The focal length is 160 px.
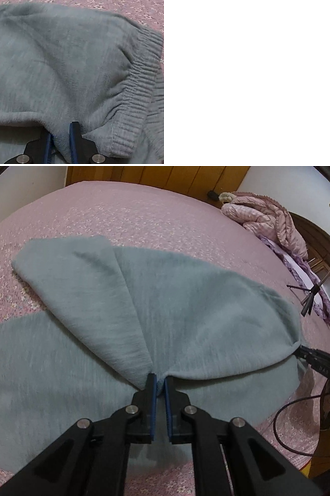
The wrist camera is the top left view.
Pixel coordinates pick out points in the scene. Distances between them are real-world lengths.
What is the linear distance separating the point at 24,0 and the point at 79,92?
0.160 metres

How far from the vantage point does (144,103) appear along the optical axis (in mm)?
116

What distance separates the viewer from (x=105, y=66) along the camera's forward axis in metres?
0.123

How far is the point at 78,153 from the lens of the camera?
0.270 ft

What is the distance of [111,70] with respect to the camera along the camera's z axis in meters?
0.123

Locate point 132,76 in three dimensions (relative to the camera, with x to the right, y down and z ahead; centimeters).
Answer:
(4.0, -0.4, 12.6)

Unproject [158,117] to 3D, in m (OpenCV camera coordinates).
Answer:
(0.060, 0.027, 0.116)

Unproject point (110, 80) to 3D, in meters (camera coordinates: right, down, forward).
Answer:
(0.021, -0.001, 0.122)

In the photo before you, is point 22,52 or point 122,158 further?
point 22,52

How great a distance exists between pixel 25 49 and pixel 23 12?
0.175 feet

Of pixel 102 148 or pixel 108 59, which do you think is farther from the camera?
pixel 108 59

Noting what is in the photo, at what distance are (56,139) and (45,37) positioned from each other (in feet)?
0.289

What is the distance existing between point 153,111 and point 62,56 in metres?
0.084

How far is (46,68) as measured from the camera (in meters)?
0.127

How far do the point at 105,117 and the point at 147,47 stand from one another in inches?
2.85

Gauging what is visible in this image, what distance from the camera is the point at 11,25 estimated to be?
15.4 centimetres

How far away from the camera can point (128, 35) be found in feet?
0.453

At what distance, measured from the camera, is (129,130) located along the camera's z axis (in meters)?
0.105

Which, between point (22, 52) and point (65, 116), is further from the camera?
point (22, 52)

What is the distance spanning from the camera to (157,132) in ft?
0.359

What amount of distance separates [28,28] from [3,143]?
0.355 feet
